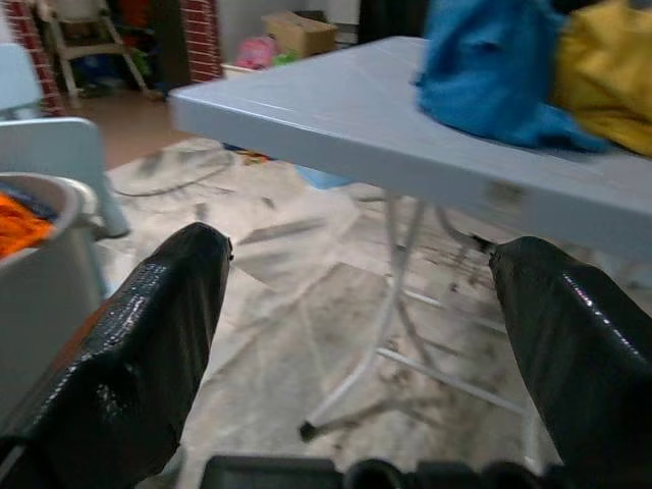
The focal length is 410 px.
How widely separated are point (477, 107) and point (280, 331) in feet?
2.890

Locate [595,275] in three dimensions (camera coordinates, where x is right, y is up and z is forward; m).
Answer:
(0.050, -0.006, 0.076)

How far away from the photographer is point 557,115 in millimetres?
373

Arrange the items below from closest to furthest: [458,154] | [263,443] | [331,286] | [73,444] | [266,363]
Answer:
[73,444], [458,154], [263,443], [266,363], [331,286]

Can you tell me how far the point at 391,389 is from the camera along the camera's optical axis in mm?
994

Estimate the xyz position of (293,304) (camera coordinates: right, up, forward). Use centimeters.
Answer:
(-9.2, -19.0, 123.3)

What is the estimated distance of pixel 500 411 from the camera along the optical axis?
3.116 feet

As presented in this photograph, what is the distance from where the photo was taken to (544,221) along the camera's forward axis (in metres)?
0.334

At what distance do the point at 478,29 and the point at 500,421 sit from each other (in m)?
0.849

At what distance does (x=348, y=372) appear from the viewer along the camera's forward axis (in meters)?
1.035

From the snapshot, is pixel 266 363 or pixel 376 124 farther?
pixel 266 363

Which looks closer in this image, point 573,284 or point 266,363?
point 573,284

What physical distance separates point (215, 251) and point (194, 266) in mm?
10

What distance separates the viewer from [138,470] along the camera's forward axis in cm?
6.5

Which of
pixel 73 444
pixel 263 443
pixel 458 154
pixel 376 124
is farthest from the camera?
pixel 263 443

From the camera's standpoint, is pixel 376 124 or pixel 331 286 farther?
pixel 331 286

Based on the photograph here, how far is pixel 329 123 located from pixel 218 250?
0.350 metres

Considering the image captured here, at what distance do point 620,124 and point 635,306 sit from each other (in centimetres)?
41.4

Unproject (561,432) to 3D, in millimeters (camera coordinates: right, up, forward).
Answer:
(44, -35, 76)

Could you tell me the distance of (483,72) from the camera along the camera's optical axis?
15.47 inches

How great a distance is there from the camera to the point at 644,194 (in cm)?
32.5

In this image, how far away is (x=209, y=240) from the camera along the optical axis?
8.7cm

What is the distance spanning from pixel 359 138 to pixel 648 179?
24.8 centimetres
